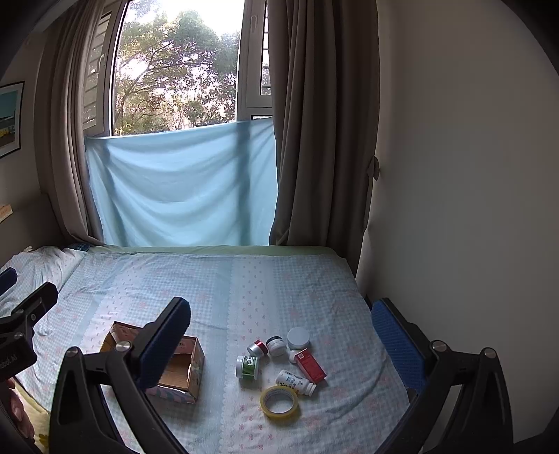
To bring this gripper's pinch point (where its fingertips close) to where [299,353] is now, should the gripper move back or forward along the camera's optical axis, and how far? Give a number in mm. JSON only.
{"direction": "forward", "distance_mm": 414}

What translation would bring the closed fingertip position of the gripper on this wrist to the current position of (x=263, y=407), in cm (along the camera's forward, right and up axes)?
(28.1, -4.3, -38.4)

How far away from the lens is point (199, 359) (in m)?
0.508

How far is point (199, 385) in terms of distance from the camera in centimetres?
47.2

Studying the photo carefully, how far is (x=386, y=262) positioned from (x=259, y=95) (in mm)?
1046

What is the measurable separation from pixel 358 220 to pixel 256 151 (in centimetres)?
64.5

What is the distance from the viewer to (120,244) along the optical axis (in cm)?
126.8

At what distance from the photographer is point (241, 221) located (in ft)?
4.165

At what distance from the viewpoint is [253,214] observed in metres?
1.254

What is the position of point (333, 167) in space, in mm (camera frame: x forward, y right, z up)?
(940, 248, 335)

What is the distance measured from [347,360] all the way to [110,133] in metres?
1.693

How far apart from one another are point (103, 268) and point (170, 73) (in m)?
1.141

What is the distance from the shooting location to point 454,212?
19.22 inches

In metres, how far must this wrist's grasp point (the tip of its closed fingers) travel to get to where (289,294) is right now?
0.713

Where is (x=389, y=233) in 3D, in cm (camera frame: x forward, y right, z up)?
(86.3, 48.4, 2.5)

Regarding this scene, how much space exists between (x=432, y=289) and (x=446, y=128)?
0.539m

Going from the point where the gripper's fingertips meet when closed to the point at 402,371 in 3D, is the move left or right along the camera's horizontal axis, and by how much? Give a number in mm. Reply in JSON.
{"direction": "right", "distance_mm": 55}

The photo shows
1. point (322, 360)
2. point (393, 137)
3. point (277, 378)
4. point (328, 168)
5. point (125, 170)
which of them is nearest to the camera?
point (277, 378)

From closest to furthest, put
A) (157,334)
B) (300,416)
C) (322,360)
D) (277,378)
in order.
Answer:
1. (157,334)
2. (300,416)
3. (277,378)
4. (322,360)

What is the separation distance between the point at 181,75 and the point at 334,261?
1.315 metres

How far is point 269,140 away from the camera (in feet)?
3.446

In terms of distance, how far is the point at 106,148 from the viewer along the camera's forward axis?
923 mm

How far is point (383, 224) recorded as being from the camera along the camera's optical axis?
0.907 meters

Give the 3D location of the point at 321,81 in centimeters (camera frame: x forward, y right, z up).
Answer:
(72.0, 17.8, 67.4)

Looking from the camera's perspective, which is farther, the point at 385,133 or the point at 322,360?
the point at 385,133

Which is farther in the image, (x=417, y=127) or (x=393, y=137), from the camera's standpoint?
(x=393, y=137)

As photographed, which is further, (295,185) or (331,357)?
(295,185)
